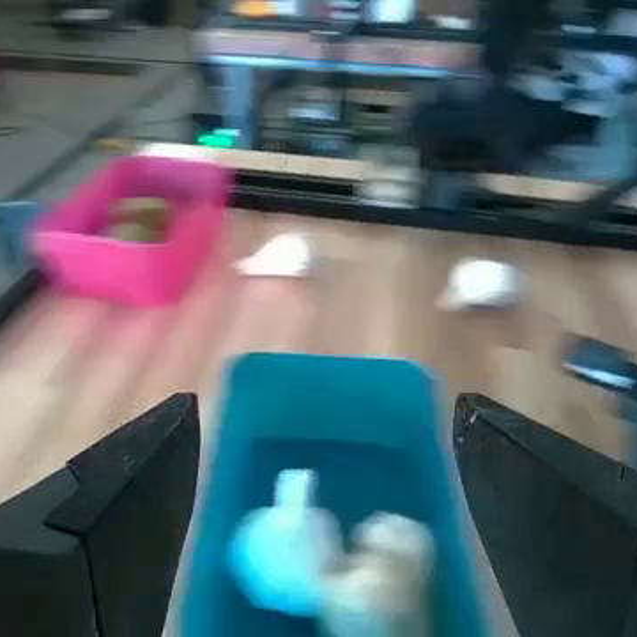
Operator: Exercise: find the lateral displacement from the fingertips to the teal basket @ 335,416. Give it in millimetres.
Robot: right 24 millimetres
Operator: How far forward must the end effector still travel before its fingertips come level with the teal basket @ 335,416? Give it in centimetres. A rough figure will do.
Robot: about 24 centimetres
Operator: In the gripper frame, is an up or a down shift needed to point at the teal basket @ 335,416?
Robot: down
